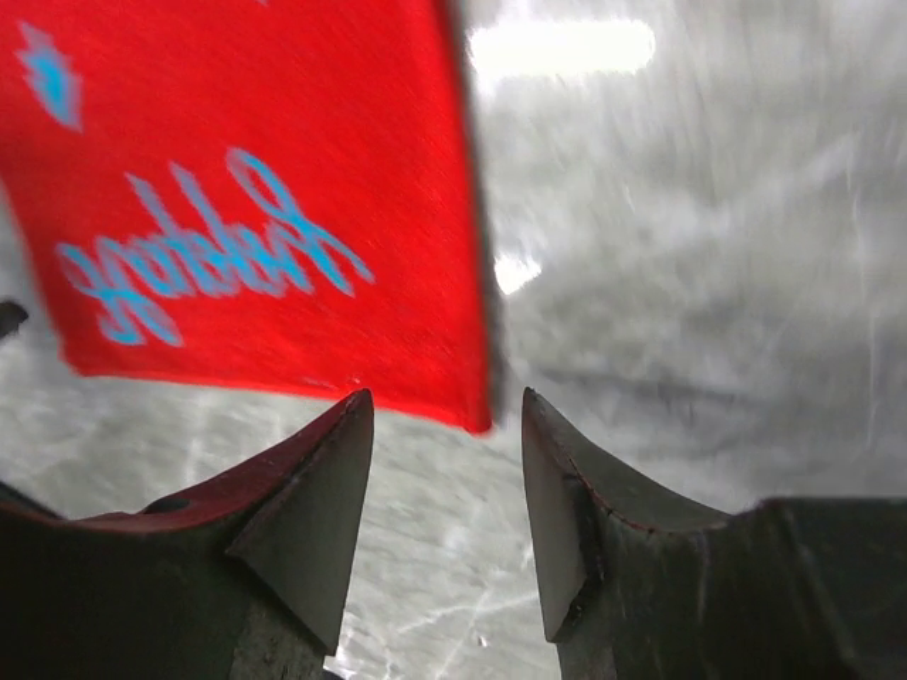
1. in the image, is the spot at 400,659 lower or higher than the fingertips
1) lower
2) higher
1
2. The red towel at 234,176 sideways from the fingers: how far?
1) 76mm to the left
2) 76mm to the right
1
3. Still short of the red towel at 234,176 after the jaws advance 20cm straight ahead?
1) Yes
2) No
2
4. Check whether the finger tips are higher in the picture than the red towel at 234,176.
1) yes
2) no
2
